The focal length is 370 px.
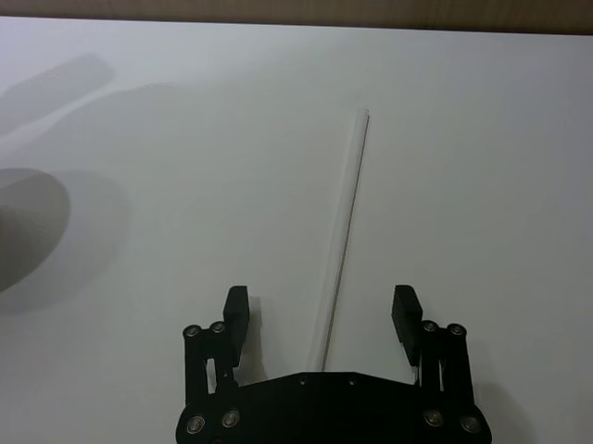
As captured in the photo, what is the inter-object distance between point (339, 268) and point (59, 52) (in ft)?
0.98

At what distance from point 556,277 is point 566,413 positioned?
6.7 centimetres

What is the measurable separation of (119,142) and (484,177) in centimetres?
23.9

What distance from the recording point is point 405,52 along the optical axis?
1.008ft

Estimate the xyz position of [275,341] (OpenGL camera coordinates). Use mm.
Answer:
(-10, -56, -168)

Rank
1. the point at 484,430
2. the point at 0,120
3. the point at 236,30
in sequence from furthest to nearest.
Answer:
the point at 236,30 → the point at 0,120 → the point at 484,430

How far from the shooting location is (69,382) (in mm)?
157

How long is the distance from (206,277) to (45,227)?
0.10 m

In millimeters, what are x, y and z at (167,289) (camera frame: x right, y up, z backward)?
(-66, -34, -183)

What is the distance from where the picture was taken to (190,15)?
33.4 centimetres

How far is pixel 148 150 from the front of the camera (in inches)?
9.42

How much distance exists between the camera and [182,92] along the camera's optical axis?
273mm

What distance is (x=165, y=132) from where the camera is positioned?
24.9cm

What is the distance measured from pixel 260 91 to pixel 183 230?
13.1 cm

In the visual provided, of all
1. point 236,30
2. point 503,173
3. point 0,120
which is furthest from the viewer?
point 236,30

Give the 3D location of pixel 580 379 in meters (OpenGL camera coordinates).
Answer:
(0.124, -0.069, -0.158)

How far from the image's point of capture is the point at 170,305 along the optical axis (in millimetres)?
178

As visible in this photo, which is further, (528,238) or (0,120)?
(0,120)

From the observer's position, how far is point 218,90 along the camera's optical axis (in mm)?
275

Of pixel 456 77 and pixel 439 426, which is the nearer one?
pixel 439 426

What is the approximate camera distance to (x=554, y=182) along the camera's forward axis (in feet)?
0.74

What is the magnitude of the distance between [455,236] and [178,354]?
15.6cm

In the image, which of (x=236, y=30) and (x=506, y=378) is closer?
(x=506, y=378)
